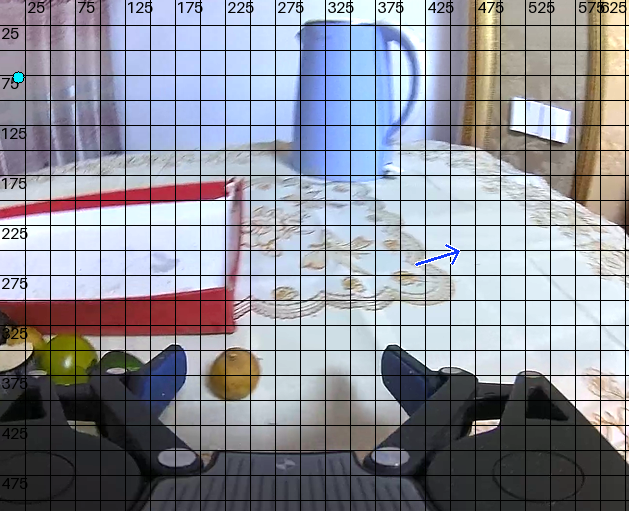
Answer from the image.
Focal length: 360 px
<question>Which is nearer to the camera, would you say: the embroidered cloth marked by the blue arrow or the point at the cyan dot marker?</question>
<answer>That's the embroidered cloth marked by the blue arrow.</answer>
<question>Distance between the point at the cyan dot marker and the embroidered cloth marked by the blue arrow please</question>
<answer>Looks like 1243 mm.</answer>
